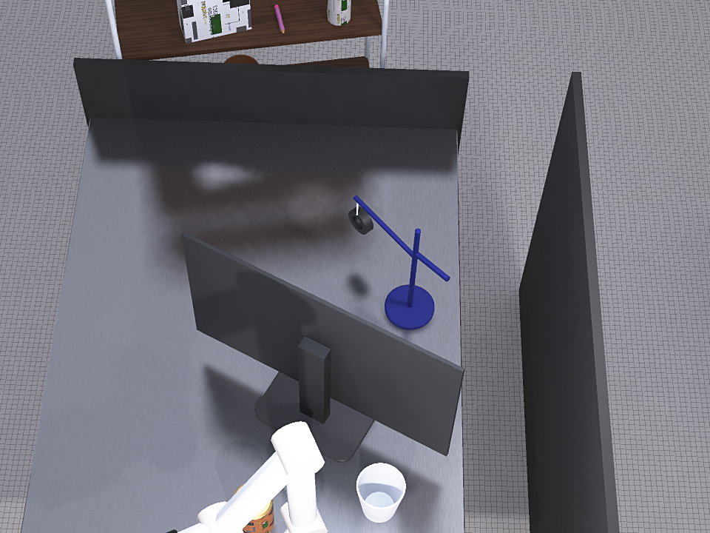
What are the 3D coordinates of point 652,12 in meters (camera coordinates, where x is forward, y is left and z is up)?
(4.224, -0.946, 0.808)

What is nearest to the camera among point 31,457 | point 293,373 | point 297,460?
point 297,460

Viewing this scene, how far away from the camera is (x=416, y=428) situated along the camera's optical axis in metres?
2.491

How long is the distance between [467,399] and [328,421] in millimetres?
926

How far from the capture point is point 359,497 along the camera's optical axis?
96.31 inches

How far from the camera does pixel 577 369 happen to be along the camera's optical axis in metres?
2.695

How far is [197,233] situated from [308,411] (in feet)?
1.651

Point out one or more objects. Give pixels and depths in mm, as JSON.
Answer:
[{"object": "cup", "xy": [380, 491], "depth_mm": 2555}, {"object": "monitor", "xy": [322, 357], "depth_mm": 2398}]

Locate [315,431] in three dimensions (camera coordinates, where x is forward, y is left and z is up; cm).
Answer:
(261.6, 7.8, -32.4)

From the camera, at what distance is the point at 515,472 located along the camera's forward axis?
3.377m

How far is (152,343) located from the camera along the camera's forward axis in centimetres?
272.4

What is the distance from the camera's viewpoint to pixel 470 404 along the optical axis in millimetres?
3476

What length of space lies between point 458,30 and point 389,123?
48.85 inches

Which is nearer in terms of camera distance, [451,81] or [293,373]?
[293,373]

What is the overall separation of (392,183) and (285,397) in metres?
0.578

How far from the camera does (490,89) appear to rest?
4.041 m

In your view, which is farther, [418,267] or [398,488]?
[418,267]

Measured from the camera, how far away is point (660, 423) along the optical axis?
11.350 ft
